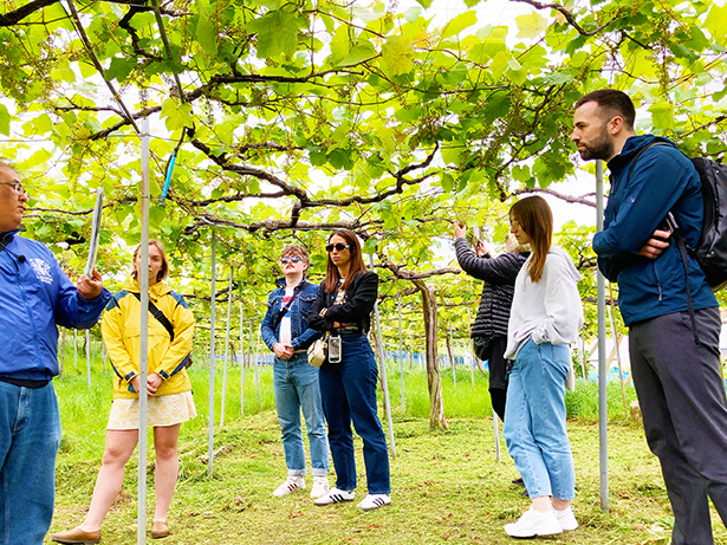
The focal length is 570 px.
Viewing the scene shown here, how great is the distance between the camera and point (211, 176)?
3835 millimetres

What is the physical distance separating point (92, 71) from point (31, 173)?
6.50 feet

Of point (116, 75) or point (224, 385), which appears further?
point (224, 385)

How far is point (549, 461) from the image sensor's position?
280 centimetres

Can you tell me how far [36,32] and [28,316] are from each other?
1.04 meters

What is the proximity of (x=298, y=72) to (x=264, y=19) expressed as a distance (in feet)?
1.78

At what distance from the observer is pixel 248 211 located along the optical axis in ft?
19.2

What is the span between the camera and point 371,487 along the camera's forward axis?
3556 mm

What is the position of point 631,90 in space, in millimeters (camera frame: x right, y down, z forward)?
(1269, -863, 2838)

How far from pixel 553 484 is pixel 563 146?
176cm

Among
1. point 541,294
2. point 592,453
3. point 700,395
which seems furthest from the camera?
point 592,453

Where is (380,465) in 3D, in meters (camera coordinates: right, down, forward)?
(0.10, 1.20, 3.56)

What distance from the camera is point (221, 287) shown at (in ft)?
33.0

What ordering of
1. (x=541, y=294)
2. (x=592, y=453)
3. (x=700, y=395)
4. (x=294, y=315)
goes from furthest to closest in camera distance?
1. (x=592, y=453)
2. (x=294, y=315)
3. (x=541, y=294)
4. (x=700, y=395)

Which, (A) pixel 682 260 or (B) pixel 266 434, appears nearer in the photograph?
(A) pixel 682 260

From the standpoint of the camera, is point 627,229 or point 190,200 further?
point 190,200

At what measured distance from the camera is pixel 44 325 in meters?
2.12

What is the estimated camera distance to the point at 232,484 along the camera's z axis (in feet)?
14.7

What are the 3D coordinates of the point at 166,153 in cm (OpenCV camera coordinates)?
(-124, -75, 356)

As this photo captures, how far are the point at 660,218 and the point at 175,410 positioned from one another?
8.00 ft

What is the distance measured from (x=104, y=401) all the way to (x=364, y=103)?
7.99 m

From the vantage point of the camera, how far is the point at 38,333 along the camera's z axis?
2064mm

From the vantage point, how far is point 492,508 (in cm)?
339
